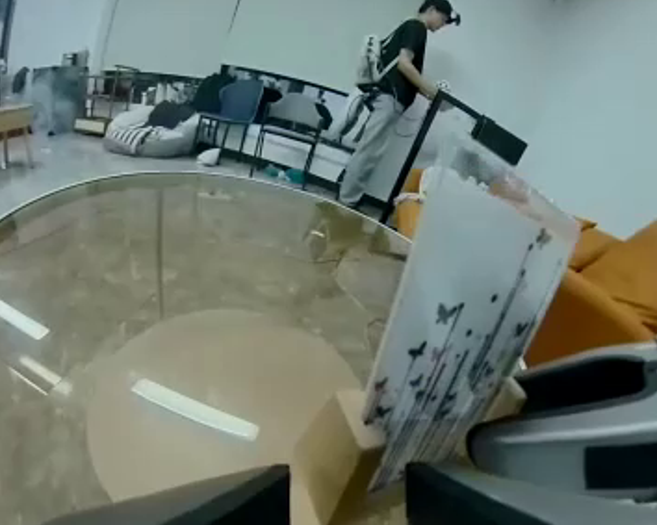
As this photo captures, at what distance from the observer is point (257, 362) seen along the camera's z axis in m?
0.464

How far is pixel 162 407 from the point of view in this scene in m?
0.341

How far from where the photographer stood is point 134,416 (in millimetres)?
310

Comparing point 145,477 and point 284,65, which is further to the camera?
point 284,65

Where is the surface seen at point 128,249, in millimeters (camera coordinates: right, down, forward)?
(-309, -31, 393)

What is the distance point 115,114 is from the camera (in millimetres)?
2597

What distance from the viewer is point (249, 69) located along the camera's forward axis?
99.50 inches

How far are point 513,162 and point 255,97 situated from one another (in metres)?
2.178

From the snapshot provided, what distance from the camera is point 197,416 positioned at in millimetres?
351

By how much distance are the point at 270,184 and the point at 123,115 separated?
282.7 cm

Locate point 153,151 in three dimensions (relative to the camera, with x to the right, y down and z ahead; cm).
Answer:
(-141.2, -95.3, 209.8)

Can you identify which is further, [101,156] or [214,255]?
[101,156]

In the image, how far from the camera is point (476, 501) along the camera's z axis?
66mm

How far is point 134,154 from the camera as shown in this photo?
80.91 inches

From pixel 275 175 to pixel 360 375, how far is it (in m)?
2.316

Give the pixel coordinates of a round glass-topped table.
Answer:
(78,325)

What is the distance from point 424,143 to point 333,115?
1.111 m
